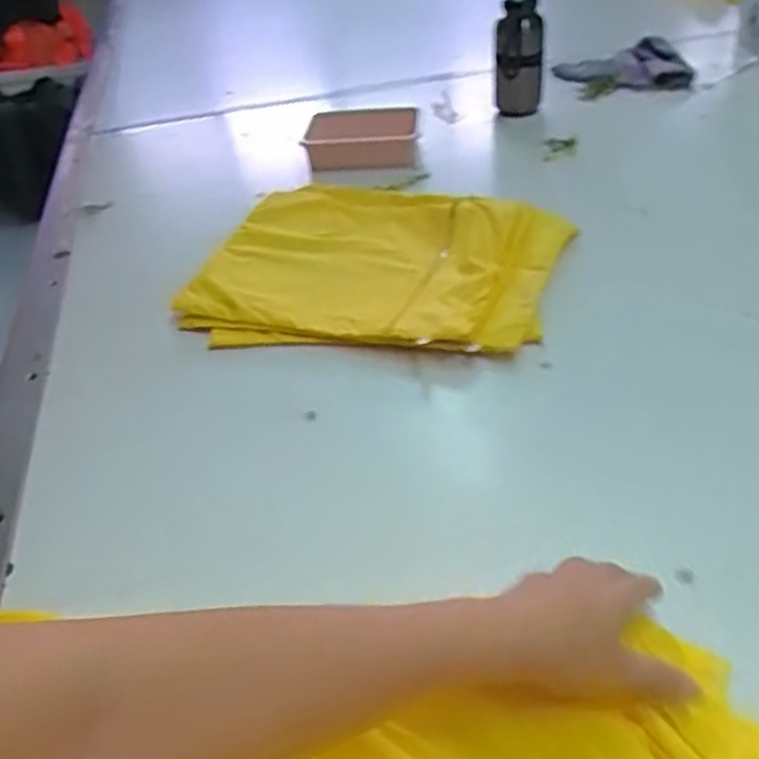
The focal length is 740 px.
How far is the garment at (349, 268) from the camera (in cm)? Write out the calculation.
Endpoints: (203, 266), (552, 271)
Actual span ≈ 38.7 cm
Span in pixels = √((552 − 203)² + (271 − 266)²) = 349 px
Distance from the camera = focal length × actual span / span in pixels = 740 × 38.7 / 349 = 82.1 cm
